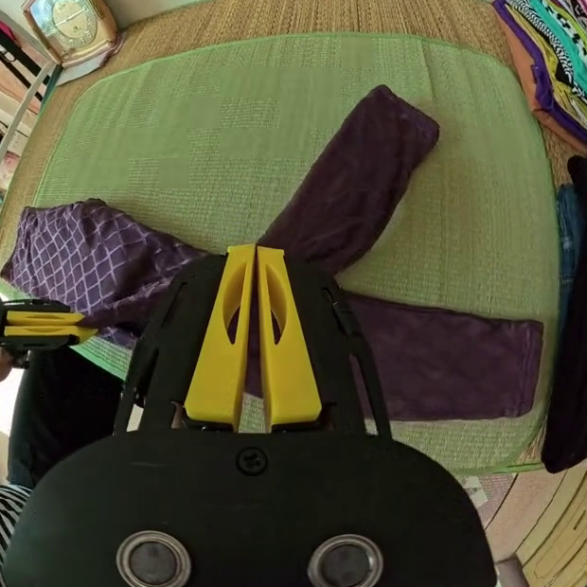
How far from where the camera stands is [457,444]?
9.60 inches

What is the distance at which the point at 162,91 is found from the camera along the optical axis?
354 mm

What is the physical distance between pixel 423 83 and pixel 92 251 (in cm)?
53.9

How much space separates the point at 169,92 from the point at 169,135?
11.0 centimetres

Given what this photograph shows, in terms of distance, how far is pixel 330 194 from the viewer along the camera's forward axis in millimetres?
255

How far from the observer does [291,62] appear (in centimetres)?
31.5

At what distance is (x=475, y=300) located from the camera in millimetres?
255

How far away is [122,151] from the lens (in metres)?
0.358

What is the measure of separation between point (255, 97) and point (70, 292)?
0.415 meters

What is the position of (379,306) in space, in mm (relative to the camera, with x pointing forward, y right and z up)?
(261, 86, -14)

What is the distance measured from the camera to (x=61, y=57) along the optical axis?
1.330ft

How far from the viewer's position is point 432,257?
268 mm

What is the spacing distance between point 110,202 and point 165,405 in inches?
17.15

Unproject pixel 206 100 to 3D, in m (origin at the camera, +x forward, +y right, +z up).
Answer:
(0.334, -0.130, 0.304)

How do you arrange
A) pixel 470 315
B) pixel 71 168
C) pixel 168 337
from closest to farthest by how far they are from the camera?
pixel 168 337, pixel 470 315, pixel 71 168

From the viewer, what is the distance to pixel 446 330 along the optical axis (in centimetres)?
24.5

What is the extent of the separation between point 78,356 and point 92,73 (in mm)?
724

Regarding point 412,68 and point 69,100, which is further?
point 69,100

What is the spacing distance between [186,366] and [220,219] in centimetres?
27.7

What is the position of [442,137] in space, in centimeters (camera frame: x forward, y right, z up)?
(27.2, 19.6, 18.5)

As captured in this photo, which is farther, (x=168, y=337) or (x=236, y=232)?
(x=236, y=232)

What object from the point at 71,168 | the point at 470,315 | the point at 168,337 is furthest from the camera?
the point at 71,168

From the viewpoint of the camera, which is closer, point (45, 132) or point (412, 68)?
point (412, 68)
